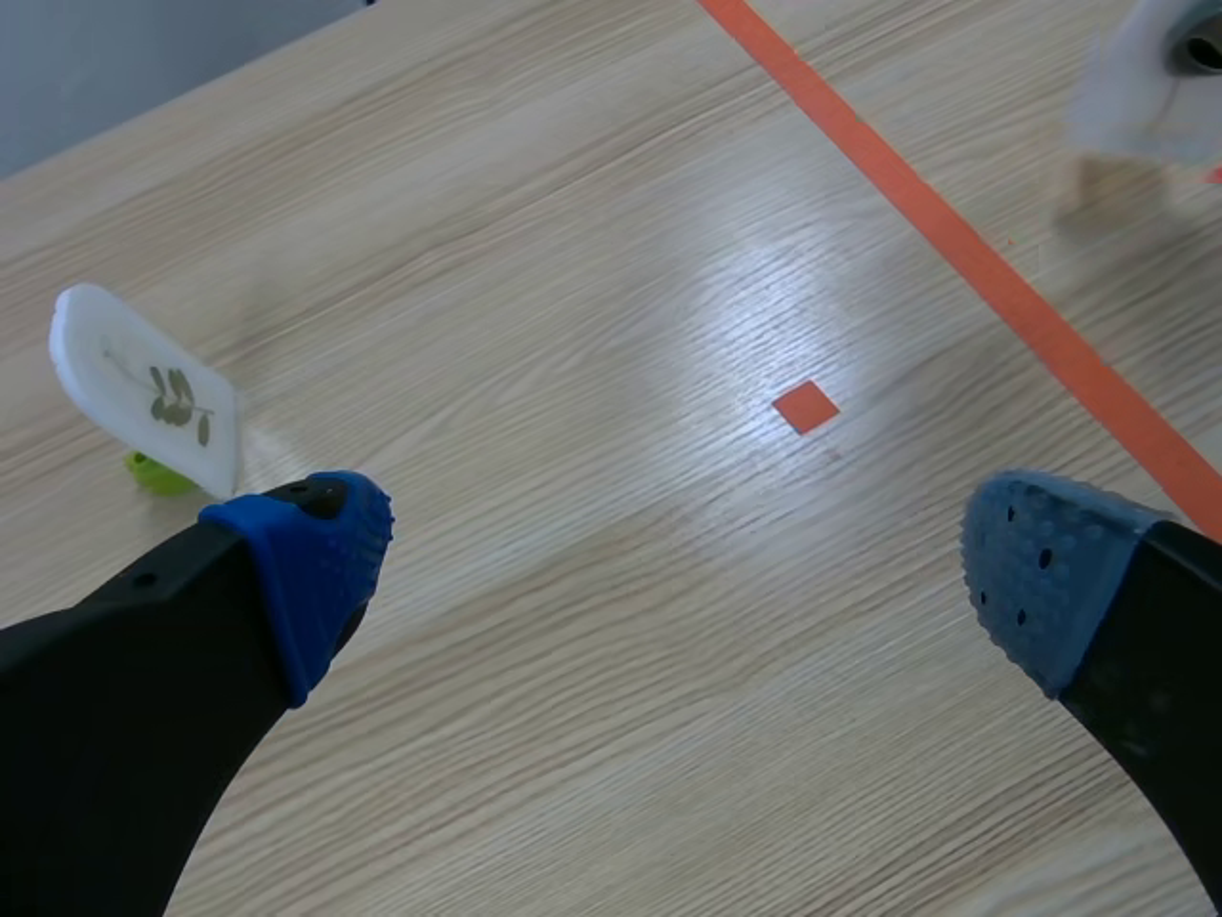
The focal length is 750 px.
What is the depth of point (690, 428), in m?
0.320
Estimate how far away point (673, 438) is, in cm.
32.0
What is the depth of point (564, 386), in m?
0.339
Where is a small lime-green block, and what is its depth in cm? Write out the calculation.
Pixel: (163, 482)
Endpoints: (125, 461), (182, 492)
Size in the image = sqrt((182 - 125)^2 + (492 - 461)^2) = 65 px
Actual size: about 2.8 cm
Depth = focal length * actual size / size in the image = 750 * 2.8 / 65 = 32.3 cm
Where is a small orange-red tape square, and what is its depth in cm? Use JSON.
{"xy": [804, 405], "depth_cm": 31.5}
